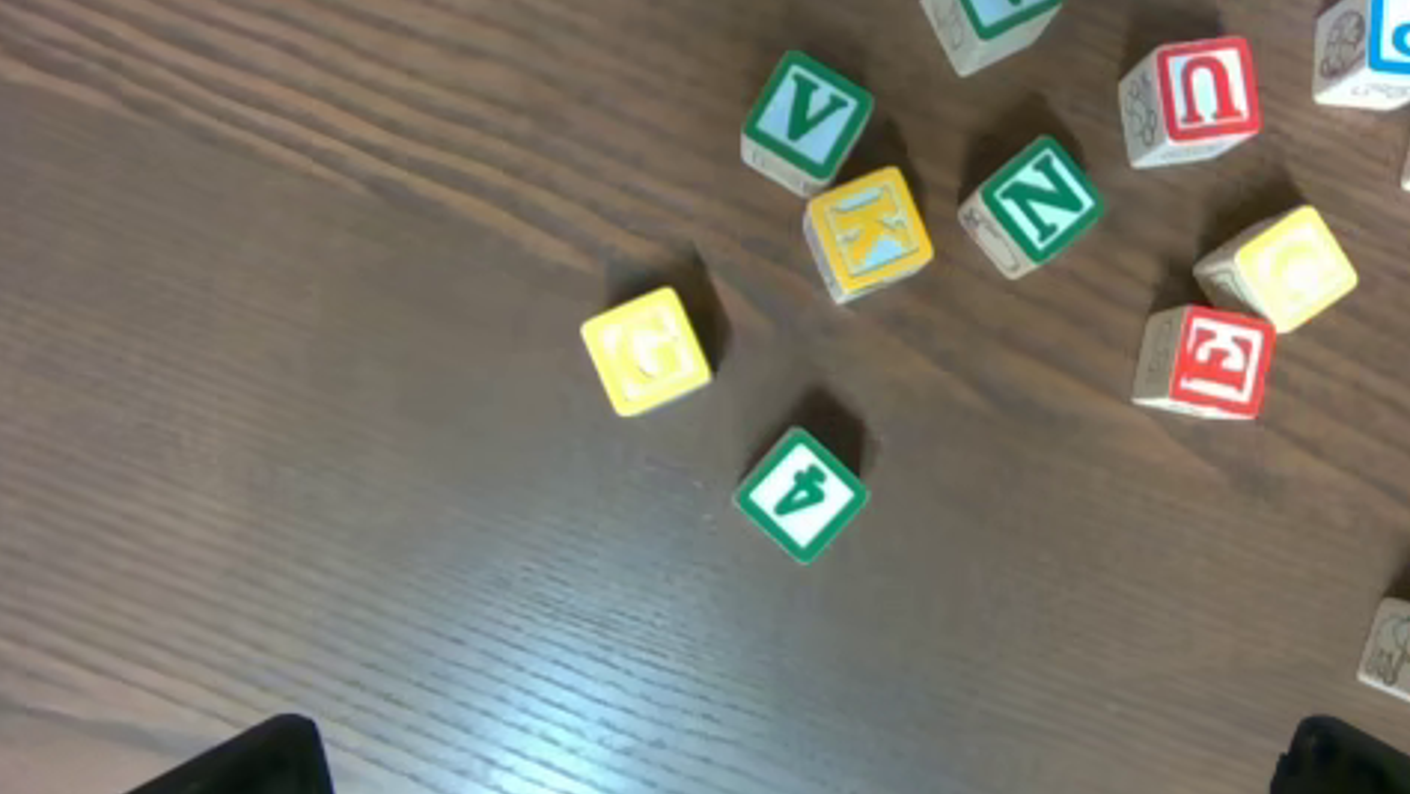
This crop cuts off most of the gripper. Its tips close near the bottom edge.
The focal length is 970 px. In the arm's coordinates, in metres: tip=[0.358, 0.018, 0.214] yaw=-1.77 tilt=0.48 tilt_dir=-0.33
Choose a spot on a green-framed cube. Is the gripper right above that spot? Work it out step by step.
Green-framed cube: pixel (804, 495)
Going straight down, the gripper lands at: (744, 545)
Offset right in the picture ≈ 0.017 m
Offset up in the picture ≈ 0.018 m
Picture right, in the arm's axes = (cos(yaw), sin(yaw)) = (cos(-1.77), sin(-1.77)) = (-0.198, -0.980)
Picture up, in the arm's axes = (-sin(yaw), cos(yaw)) = (0.980, -0.198)
Move = offset right · picture right + offset up · picture up = 0.017 · (-0.198, -0.980) + 0.018 · (0.980, -0.198) = (0.014, -0.020) m
New position = tip + move = (0.358, 0.018) + (0.014, -0.020) = (0.372, -0.002) m
Distance to move = √(0.014² + (-0.020)²) = 0.024 m
Lined up (within 0.02 m)? 0.024 ≥ 0.02, so no
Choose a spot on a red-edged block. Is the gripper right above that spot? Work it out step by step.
Red-edged block: pixel (1209, 346)
Going straight down, the gripper lands at: (744, 545)
Offset right in the picture ≈ 0.139 m
Offset up in the picture ≈ 0.065 m
Picture right, in the arm's axes = (cos(yaw), sin(yaw)) = (cos(-1.77), sin(-1.77)) = (-0.198, -0.980)
Picture up, in the arm's axes = (-sin(yaw), cos(yaw)) = (0.980, -0.198)
Move = offset right · picture right + offset up · picture up = 0.139 · (-0.198, -0.980) + 0.065 · (0.980, -0.198) = (0.036, -0.149) m
New position = tip + move = (0.358, 0.018) + (0.036, -0.149) = (0.394, -0.131) m
Distance to move = √(0.036² + (-0.149)²) = 0.153 m
Lined up (within 0.02 m)? 0.153 ≥ 0.02, so no
